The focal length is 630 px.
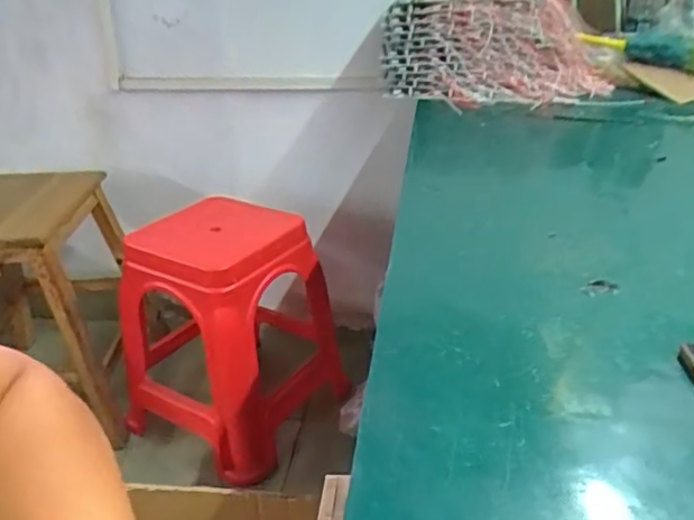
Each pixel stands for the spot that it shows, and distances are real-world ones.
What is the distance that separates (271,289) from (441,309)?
3.910ft

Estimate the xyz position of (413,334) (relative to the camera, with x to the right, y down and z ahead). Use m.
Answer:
(0.053, 0.060, 0.501)

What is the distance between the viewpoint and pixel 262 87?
1505mm

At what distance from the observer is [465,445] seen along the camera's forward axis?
38.6 cm

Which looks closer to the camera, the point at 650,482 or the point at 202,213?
the point at 650,482

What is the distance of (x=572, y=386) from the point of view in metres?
0.44

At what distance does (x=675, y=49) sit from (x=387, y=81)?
0.59 metres

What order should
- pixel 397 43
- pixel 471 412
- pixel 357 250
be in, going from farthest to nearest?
1. pixel 357 250
2. pixel 397 43
3. pixel 471 412

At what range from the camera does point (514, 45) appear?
118.3 centimetres

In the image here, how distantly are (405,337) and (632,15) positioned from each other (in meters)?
1.12

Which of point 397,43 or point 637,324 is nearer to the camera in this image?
point 637,324

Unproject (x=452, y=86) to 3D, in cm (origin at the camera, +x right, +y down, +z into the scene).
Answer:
(20.5, -33.7, 120.7)

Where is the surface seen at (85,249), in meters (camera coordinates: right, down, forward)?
(-0.655, -0.027, 1.612)

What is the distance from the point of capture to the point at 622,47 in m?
1.28

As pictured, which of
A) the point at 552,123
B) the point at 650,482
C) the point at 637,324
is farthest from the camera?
the point at 552,123

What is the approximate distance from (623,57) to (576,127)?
1.034 ft

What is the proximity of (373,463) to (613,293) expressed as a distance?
12.24 inches

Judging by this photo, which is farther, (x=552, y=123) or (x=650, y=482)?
(x=552, y=123)

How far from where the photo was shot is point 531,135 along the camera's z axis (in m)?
1.07

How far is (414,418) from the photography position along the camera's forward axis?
405 millimetres

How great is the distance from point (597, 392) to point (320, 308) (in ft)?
3.26

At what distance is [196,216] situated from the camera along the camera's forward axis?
4.426 feet

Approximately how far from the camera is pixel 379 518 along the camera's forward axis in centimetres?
33.2
